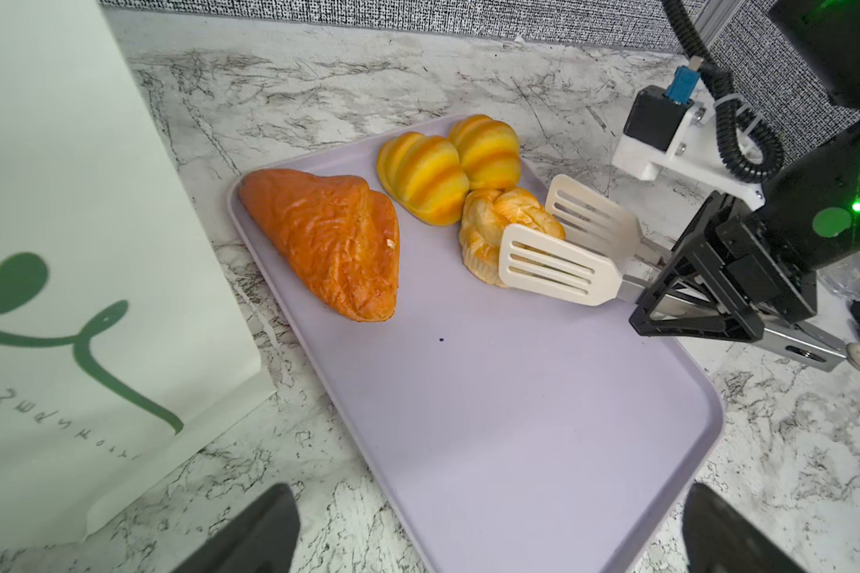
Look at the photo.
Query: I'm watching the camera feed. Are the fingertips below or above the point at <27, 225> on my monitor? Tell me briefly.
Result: The fingertips appear below the point at <27, 225> in the image.
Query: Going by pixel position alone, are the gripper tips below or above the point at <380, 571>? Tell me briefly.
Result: The gripper tips appear above the point at <380, 571> in the 2D image.
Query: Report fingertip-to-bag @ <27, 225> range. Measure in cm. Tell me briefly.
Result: approx 12.4 cm
